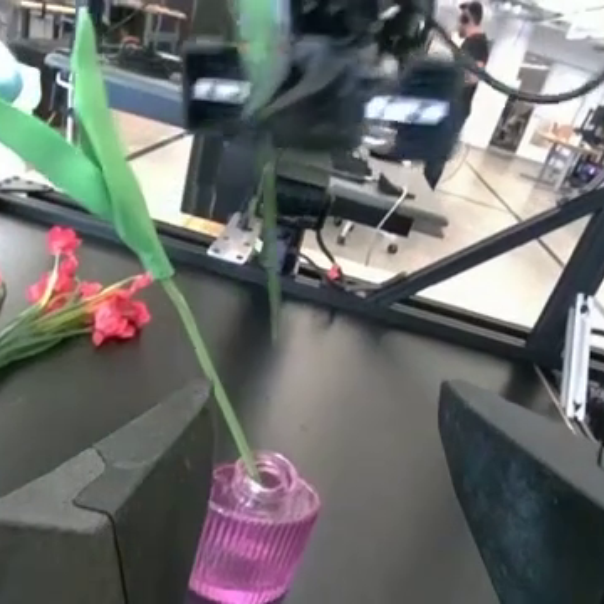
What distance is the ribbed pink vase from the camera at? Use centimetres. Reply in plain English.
Judging by eye, the ribbed pink vase is 27.7 centimetres from the camera.
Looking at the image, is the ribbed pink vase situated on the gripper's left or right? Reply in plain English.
Relative to the end effector, the ribbed pink vase falls on the left.
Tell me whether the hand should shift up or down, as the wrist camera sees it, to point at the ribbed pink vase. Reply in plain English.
For the jaws to point directly at the ribbed pink vase, the camera frame direction is down.
